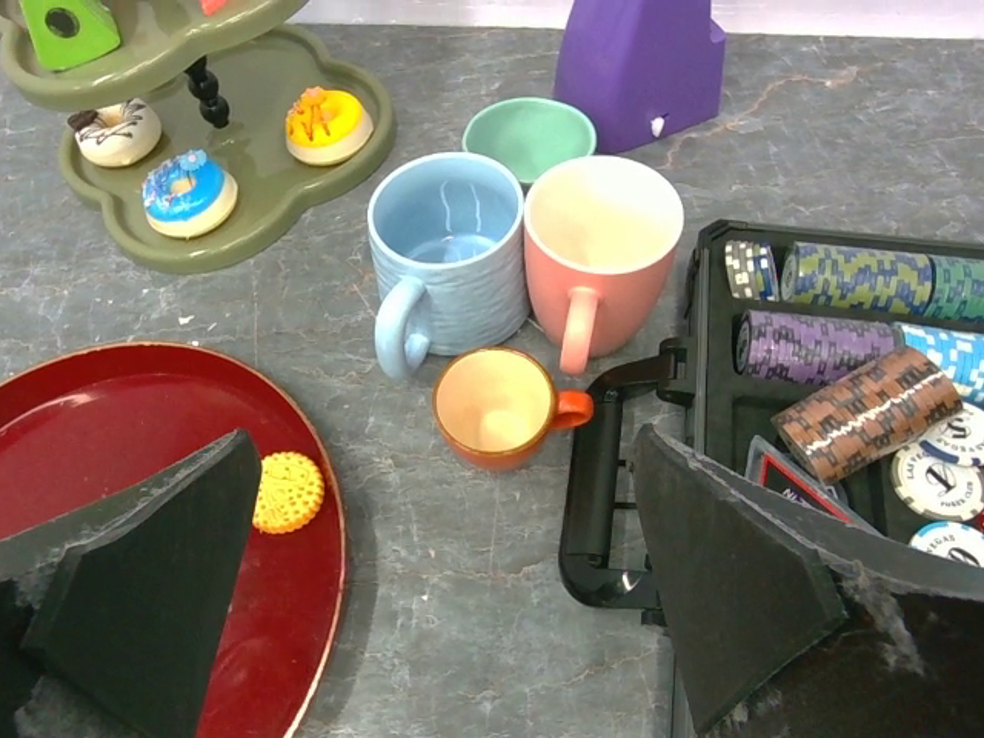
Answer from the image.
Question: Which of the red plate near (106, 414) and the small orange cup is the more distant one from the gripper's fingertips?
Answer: The red plate

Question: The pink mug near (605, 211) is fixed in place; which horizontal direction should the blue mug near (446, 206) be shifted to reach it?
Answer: Right

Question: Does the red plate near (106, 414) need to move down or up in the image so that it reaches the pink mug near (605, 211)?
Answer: Up

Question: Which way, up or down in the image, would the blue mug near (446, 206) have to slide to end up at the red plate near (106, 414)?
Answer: Down

